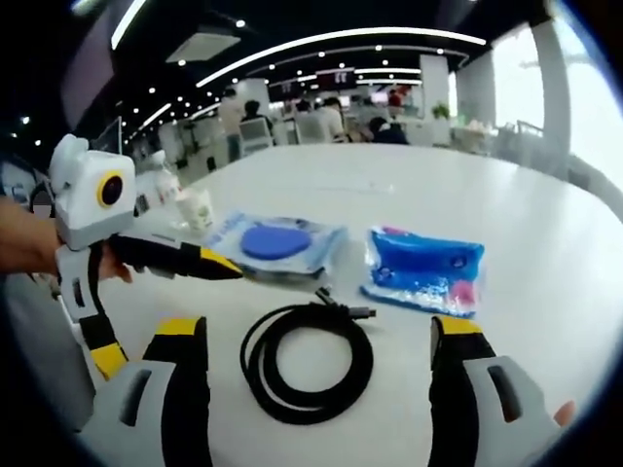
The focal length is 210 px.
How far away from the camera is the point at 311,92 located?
2.932 meters

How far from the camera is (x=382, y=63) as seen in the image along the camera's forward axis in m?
3.845

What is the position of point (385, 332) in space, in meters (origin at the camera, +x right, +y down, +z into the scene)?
(0.064, 0.093, 0.162)

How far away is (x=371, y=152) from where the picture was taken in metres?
0.746

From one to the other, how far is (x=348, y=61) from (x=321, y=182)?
5.546 metres

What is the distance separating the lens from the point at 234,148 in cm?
317.1

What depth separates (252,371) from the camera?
137mm

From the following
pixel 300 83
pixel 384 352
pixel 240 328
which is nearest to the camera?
pixel 384 352

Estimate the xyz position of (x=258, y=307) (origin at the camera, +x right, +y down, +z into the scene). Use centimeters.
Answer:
(-6.1, 8.4, 20.4)

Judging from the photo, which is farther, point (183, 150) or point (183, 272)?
point (183, 150)

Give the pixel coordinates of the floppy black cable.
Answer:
(310, 362)

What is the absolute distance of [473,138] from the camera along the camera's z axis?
2.112m

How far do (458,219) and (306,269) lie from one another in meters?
0.273

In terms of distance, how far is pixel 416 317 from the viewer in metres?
0.168

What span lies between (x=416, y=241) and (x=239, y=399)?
22.8 cm

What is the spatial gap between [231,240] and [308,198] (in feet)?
0.615

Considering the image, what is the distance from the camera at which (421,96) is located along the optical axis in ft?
12.974

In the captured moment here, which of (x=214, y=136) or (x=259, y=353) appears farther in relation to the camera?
(x=214, y=136)
